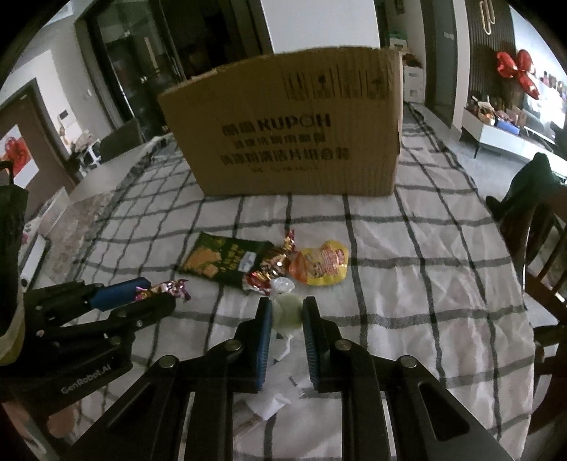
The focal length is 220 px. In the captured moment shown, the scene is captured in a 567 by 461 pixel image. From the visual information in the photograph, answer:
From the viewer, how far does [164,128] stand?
56.74 inches

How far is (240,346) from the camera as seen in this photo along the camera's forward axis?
7.5 centimetres

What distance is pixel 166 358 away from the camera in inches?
2.51

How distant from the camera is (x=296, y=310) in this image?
12.2cm

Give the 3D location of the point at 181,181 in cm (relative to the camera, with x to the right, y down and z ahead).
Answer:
(-17.6, -10.6, 32.6)

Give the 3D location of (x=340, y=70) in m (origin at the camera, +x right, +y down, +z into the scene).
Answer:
(0.040, -0.128, 0.120)

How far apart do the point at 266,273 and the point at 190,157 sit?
0.162 m

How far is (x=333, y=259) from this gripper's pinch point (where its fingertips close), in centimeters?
5.4

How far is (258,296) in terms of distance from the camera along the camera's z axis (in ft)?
0.566

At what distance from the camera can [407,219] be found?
0.623ft

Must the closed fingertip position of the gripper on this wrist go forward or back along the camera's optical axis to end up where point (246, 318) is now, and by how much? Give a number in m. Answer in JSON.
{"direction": "forward", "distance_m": 0.032}

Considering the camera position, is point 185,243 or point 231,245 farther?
point 185,243

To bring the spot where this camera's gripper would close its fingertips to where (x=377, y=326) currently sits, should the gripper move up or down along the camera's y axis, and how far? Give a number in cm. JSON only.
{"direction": "down", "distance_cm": 2.2}

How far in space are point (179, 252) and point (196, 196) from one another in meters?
0.098

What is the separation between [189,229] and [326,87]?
207 mm

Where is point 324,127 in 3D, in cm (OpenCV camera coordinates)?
(3.1, -9.9, 16.4)

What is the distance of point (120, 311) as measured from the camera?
0.326ft

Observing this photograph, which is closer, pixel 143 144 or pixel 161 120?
pixel 143 144

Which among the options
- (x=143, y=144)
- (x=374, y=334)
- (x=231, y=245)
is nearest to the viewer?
(x=374, y=334)

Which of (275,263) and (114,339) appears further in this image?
(275,263)

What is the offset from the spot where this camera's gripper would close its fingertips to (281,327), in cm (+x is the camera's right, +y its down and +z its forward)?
(-0.4, 1.2, -0.9)

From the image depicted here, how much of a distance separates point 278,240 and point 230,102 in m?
0.136

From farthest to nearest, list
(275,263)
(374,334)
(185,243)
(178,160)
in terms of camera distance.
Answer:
(178,160) → (185,243) → (275,263) → (374,334)

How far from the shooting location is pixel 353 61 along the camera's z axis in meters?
0.111

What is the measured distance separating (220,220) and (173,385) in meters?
0.204

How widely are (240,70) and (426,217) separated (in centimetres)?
21.8

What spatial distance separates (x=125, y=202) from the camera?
1.125 feet
